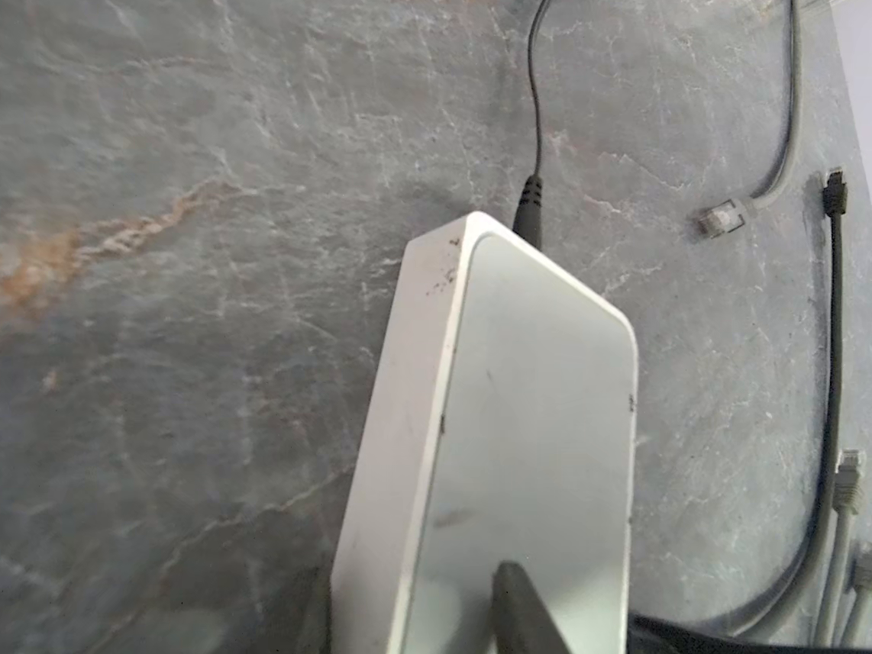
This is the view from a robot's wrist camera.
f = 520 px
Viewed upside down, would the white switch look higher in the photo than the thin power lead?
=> yes
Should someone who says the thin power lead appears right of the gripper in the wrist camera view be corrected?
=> no
